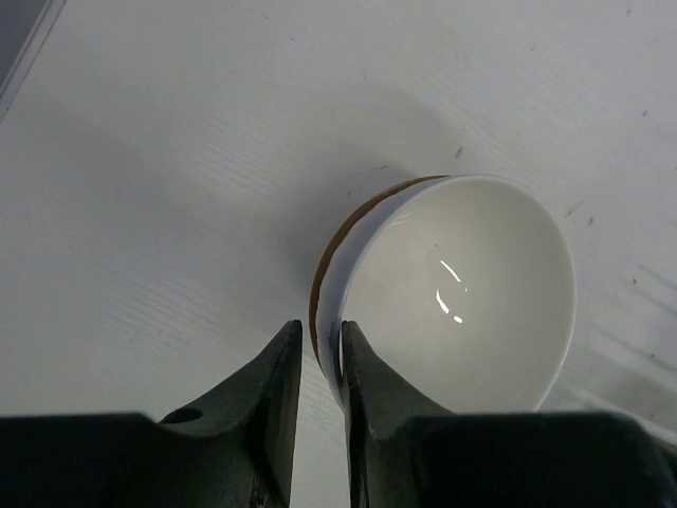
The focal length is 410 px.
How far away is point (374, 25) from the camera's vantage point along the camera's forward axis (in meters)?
0.224

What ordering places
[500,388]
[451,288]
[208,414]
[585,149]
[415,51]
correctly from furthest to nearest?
[585,149] → [415,51] → [451,288] → [500,388] → [208,414]

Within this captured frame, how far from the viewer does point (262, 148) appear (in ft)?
0.732

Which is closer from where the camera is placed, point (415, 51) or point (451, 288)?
point (451, 288)

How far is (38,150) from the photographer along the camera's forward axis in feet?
0.676

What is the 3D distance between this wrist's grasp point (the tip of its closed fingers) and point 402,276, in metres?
0.072

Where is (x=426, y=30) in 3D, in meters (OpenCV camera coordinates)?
(0.046, -0.127, 0.229)

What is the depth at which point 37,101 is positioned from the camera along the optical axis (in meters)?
0.203

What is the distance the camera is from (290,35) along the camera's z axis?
0.715 ft

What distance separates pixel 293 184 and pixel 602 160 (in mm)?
194

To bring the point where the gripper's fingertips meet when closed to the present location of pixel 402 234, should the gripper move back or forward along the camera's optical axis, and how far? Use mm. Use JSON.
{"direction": "forward", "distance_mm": 63}

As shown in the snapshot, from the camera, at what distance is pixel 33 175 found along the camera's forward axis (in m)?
0.207

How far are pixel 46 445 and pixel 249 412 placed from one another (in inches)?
1.68

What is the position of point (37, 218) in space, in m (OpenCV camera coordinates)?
(-0.159, -0.020, 0.210)

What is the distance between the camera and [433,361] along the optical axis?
7.58 inches

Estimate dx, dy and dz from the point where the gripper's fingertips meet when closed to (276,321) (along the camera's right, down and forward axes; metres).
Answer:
(-0.031, 0.012, 0.089)

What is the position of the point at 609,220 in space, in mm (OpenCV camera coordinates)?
(171, -24, 264)

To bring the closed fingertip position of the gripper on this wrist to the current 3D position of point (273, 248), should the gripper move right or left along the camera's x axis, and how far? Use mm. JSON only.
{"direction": "left", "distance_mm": 32}

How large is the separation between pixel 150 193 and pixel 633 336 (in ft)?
1.047

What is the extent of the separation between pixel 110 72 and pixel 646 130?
316mm

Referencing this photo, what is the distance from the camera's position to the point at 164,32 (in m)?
0.208

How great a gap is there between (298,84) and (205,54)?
0.163 feet

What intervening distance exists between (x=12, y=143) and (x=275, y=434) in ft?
0.705

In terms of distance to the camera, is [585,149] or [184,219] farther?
[585,149]

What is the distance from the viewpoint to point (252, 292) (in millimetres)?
233

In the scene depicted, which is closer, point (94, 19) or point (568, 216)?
point (94, 19)

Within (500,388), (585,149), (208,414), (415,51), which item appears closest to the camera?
(208,414)
